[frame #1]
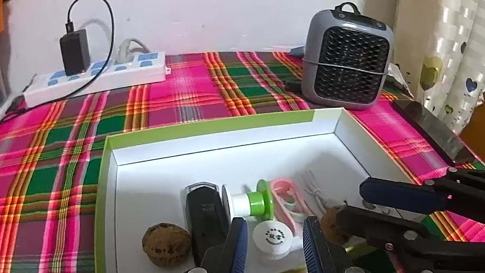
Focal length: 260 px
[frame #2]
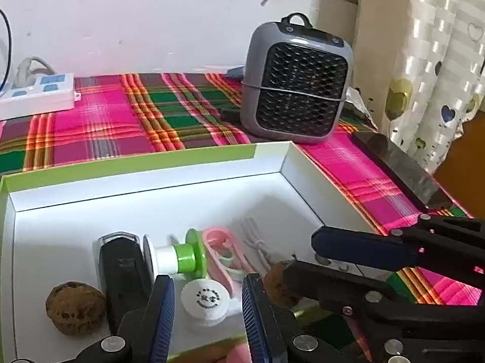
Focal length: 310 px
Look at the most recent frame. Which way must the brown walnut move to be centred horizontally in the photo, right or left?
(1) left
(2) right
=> (2) right
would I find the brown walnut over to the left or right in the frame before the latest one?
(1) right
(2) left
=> (2) left
